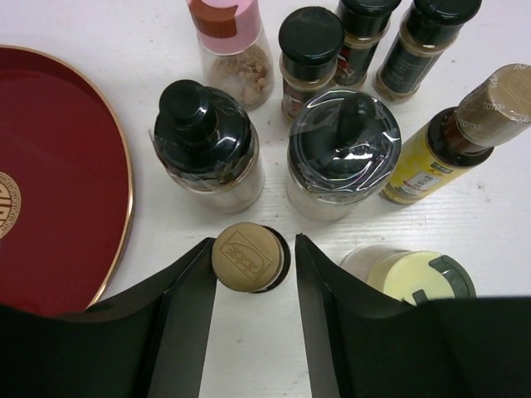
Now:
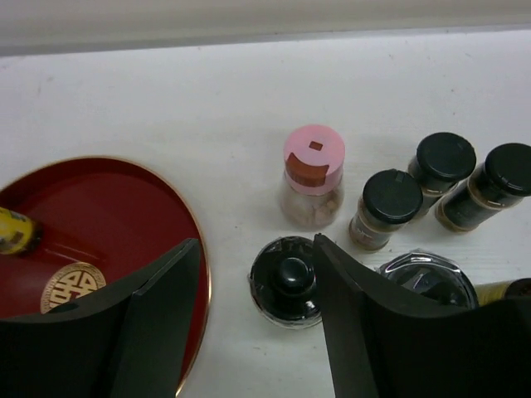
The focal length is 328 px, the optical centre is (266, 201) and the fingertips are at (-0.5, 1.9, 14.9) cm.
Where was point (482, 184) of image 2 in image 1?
[414, 27]
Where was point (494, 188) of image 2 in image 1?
[424, 21]
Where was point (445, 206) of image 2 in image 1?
[382, 73]
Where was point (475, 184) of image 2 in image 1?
[407, 28]
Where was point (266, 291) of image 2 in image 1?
[171, 146]
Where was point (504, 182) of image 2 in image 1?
[433, 10]
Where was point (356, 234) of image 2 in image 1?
[286, 106]
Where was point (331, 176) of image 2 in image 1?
[242, 19]
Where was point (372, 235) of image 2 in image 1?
[299, 97]
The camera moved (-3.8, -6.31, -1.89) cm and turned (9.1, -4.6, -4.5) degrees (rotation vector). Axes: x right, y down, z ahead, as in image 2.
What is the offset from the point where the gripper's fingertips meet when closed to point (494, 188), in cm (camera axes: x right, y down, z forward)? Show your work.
Match in image 1: (424, 21)
Lens distortion: small
Without the rotation = (424, 21) rotated by (-9.1, 4.6, 4.5) degrees = (457, 91)
Parallax in y = 91 - 188 = -97 px
Pixels from centre = 91 - 201 = -110 px
Depth = (focal length · move down - pixels from centre · move ahead) / parallax = (328 · (-6.31) - (-110) · (-1.89)) / (-97) = (-2069.68 - 207.9) / (-97) = -2277.58 / (-97) = 23.5 cm
Right of the camera ≈ 16.6 cm
Down from the camera ≈ -1.0 cm
Offset = (right, down, depth) - fingertips = (16.6, -1.0, 23.5) - (-0.5, 1.9, 14.9) = (17.1, -2.9, 8.6) cm
Between the fingers? no
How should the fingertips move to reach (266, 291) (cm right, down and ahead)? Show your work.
Match in image 1: (171, 146)
Lens distortion: small
Without the rotation = (171, 146) rotated by (-9.1, 4.6, 4.5) degrees = (203, 193)
Parallax in y = 193 - 291 = -98 px
Pixels from centre = 193 - 201 = -8 px
Depth = (focal length · move down - pixels from centre · move ahead) / parallax = (328 · (-6.31) - (-8) · (-1.89)) / (-98) = (-2069.68 - 15.12) / (-98) = -2084.8 / (-98) = 21.3 cm
Right of the camera = (x - centre x) · depth / focal length = (266 - 266) · 21.3 / 328 = 0.0 cm
Down from the camera = (y - centre y) · depth / focal length = (291 - 201) · 21.3 / 328 = 5.8 cm
Offset = (right, down, depth) - fingertips = (0.0, 5.8, 21.3) - (-0.5, 1.9, 14.9) = (0.5, 3.9, 6.4) cm
Between the fingers? no
